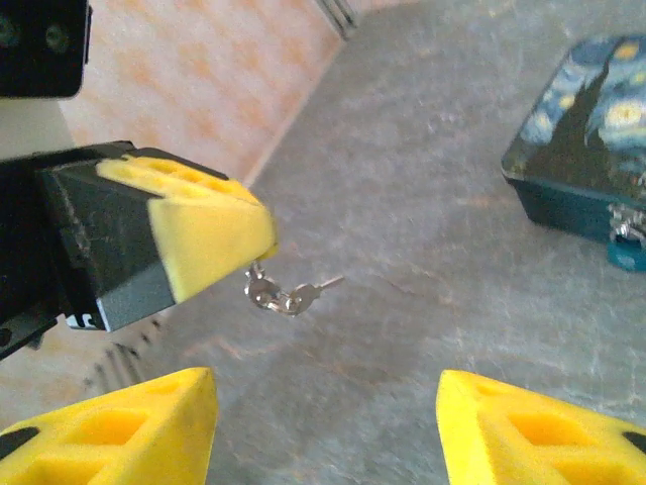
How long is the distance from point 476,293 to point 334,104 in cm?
39.1

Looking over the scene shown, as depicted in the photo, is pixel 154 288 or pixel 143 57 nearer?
pixel 154 288

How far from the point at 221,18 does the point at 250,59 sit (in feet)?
0.249

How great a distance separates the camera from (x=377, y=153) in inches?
19.50

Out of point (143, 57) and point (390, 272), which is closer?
point (390, 272)

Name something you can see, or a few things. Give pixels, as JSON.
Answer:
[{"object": "dangling key", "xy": [302, 295]}]

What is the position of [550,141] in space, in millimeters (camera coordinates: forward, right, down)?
(275, 157, -68)

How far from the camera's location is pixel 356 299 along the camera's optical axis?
1.337ft

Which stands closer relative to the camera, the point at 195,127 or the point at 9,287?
the point at 9,287

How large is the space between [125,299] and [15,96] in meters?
0.076

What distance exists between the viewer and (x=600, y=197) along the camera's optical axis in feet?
0.789

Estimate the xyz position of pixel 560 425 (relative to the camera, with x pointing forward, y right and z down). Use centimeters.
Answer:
(7.0, 4.2, 3.3)

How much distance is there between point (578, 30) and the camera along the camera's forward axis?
0.398 m

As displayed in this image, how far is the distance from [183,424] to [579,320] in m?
0.294

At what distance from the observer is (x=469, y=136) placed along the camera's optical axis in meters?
0.419

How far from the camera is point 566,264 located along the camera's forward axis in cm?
30.3

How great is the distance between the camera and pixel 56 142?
15.4 cm

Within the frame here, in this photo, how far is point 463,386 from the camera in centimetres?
8.0
